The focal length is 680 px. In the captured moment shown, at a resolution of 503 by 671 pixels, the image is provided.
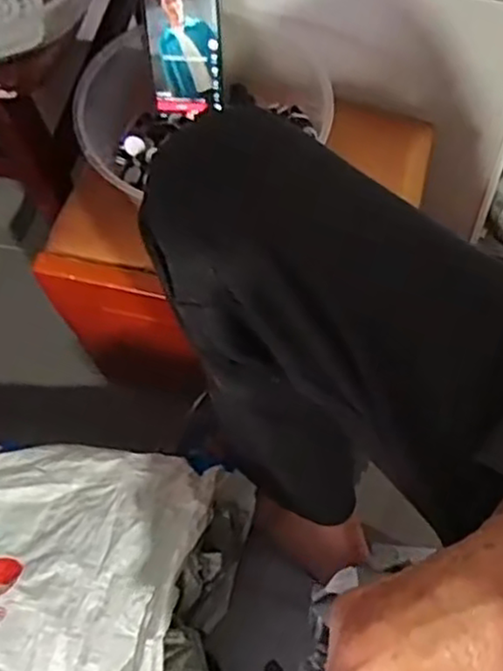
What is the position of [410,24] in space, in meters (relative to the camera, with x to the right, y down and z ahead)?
(0.167, -0.314, 0.699)

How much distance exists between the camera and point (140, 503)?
0.65 m

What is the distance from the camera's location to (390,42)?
0.72 m

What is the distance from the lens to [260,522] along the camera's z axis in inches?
30.69

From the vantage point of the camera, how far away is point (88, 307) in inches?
29.44

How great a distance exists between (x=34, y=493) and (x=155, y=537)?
0.418ft

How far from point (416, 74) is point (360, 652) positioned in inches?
25.90

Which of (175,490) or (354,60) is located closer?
(175,490)

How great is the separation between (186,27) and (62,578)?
1.735 feet

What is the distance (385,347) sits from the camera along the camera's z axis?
0.38m

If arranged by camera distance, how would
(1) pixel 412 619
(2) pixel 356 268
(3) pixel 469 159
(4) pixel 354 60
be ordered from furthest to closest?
(3) pixel 469 159, (4) pixel 354 60, (2) pixel 356 268, (1) pixel 412 619

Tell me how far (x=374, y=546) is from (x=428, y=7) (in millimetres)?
593

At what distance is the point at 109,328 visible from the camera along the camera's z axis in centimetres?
78.5

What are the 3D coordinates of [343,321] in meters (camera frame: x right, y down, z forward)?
(0.055, -0.007, 0.384)

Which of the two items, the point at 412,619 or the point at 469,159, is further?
the point at 469,159

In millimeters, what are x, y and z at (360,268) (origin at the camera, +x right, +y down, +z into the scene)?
(65, -37, 390)

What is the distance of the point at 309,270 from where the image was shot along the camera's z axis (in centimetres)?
38.9

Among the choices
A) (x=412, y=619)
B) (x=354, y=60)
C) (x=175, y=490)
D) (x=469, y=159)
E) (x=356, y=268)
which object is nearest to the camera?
(x=412, y=619)

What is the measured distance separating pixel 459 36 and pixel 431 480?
0.52 m

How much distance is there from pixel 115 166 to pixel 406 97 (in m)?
0.33

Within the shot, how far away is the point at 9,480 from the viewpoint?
0.68m

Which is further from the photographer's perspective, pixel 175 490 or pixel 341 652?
pixel 175 490

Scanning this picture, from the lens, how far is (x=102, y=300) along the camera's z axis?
71.7 cm
